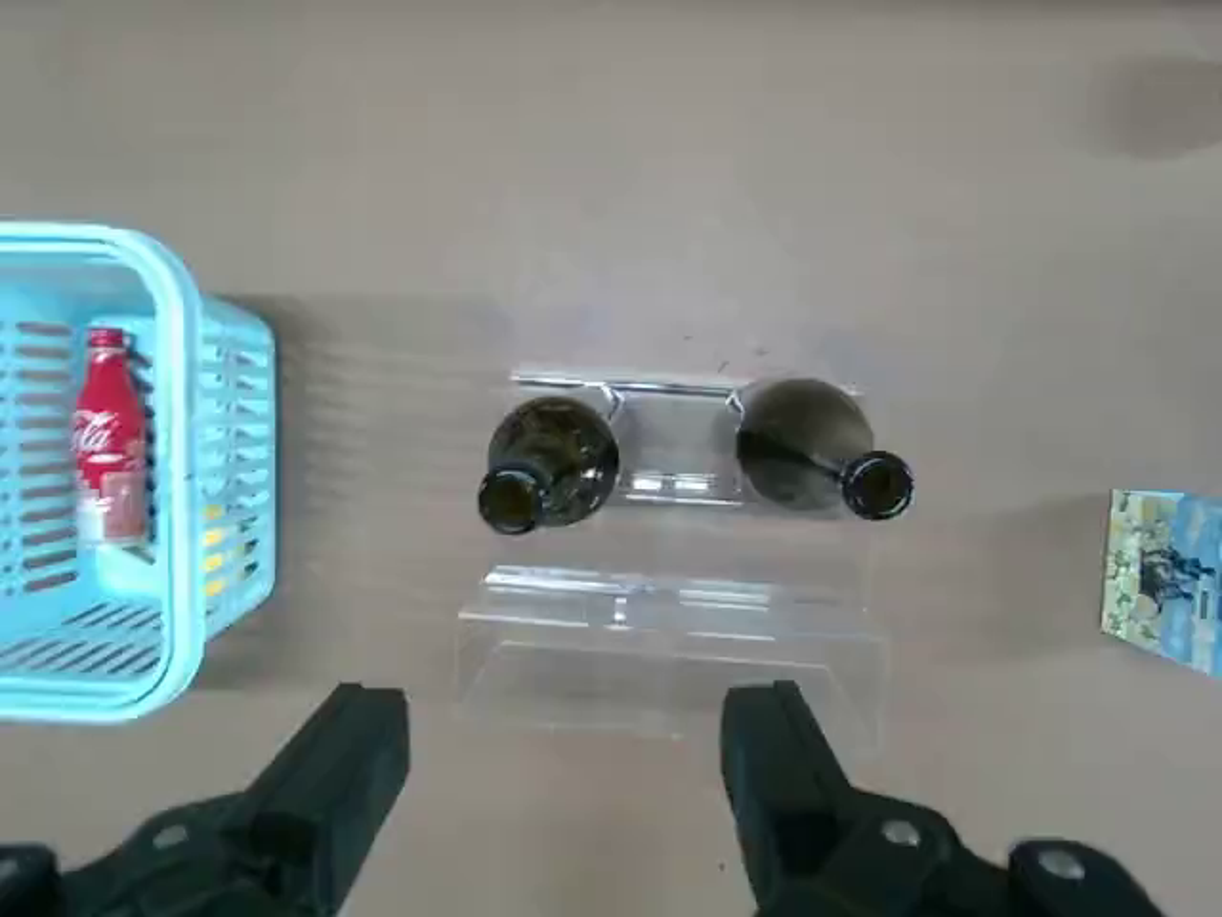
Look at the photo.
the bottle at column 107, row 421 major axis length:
177 millimeters
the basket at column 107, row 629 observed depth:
584 millimeters
